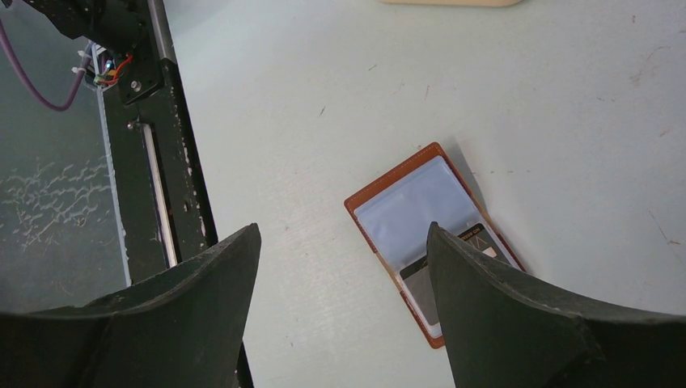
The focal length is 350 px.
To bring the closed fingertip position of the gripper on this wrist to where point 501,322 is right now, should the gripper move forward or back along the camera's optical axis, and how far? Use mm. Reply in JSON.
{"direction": "back", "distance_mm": 69}

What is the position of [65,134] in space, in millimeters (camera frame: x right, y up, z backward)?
(-422, 90, -519)

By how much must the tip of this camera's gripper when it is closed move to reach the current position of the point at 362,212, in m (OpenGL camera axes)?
(0.017, 0.000, -0.176)

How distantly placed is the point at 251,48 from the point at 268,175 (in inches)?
6.68

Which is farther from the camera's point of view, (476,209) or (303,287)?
(303,287)

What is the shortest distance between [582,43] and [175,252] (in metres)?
0.48

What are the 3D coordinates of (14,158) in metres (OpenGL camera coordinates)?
(-0.527, 0.056, -0.549)

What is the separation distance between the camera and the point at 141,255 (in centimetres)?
42.8

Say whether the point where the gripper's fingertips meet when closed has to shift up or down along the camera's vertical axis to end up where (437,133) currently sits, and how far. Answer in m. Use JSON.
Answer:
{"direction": "up", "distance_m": 0.076}

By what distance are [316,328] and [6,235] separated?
51.9 centimetres

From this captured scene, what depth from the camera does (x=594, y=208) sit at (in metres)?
0.29

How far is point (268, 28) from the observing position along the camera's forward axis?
1.417 feet

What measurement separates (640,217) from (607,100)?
0.10 metres

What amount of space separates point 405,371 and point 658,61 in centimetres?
34.4

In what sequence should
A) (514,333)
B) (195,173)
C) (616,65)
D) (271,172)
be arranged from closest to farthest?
1. (514,333)
2. (616,65)
3. (271,172)
4. (195,173)

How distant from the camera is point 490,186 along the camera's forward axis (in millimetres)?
317

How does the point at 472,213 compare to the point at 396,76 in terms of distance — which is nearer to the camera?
the point at 472,213

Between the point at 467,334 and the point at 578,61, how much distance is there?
0.32 meters

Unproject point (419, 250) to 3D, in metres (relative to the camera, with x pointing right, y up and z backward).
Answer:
(0.067, -0.051, -0.317)

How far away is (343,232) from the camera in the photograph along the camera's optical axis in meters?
0.36

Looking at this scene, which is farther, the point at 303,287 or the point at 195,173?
the point at 195,173

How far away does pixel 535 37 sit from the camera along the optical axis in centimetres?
32.6

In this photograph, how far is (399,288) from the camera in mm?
325

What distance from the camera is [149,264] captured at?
42.2 centimetres

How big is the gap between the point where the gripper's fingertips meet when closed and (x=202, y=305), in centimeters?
7.1

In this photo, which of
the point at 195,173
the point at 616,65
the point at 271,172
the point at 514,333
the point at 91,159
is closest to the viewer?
the point at 514,333

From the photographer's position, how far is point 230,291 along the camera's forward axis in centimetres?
11.1
